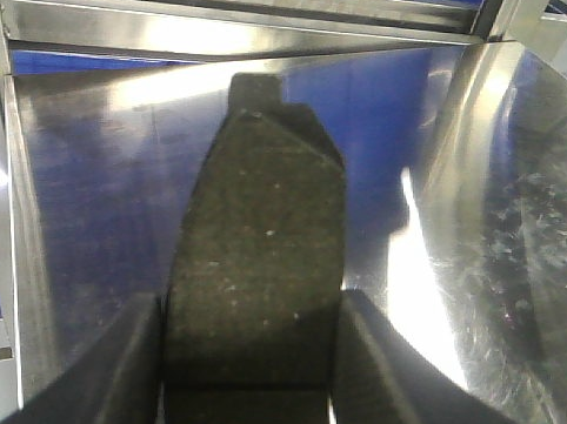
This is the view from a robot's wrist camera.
lens-to-spot at pixel (433,248) distance (inches): 17.8
the spot at pixel (5,72) camera range (inches): 21.0
which farther the spot at pixel (521,308) vs the spot at pixel (257,304): spot at pixel (521,308)
the spot at pixel (433,248) / the spot at pixel (257,304) distance (inches): 14.0
the spot at pixel (274,284) distance from lens (inches): 4.6
camera depth of the spot at pixel (106,182) (inches): 17.7
range the spot at pixel (5,72) to the spot at pixel (104,126) (inches): 4.9
